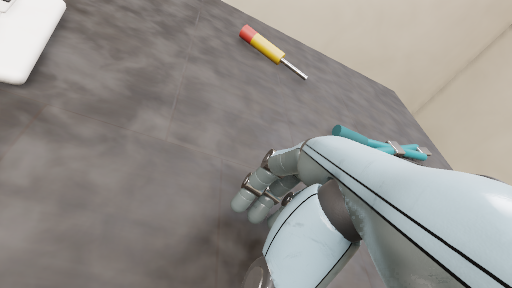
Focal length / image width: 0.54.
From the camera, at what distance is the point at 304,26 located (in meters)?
2.098

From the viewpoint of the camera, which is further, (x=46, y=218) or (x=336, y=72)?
(x=336, y=72)

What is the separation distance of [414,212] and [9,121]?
268mm

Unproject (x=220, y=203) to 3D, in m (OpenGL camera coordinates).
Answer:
(-0.032, -0.054, -0.254)

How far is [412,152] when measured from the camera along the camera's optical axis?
526 millimetres

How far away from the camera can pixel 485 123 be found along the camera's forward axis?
2115mm

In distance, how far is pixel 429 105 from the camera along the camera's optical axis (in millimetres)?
2598

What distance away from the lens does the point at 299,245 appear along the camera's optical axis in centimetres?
10.3

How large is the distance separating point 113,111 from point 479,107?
2693mm

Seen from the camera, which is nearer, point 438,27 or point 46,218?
point 46,218

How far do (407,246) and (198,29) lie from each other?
1.615ft

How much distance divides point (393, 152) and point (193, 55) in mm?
367

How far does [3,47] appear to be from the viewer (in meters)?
0.239

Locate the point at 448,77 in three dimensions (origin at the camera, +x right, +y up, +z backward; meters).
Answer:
(1.683, 0.581, -2.468)

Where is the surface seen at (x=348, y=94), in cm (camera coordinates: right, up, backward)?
(20.5, 11.0, -62.6)

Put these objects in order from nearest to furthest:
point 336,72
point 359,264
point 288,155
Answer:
point 288,155 < point 359,264 < point 336,72

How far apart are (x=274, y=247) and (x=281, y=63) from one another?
49.6 centimetres

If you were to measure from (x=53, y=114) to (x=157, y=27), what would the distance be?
0.783ft

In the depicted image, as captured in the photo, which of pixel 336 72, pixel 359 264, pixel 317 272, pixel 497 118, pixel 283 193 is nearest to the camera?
pixel 317 272

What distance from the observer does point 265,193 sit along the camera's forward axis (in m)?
0.240

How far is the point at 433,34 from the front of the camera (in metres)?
2.193

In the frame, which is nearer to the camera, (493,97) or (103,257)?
(103,257)

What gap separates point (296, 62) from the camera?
1.990 ft
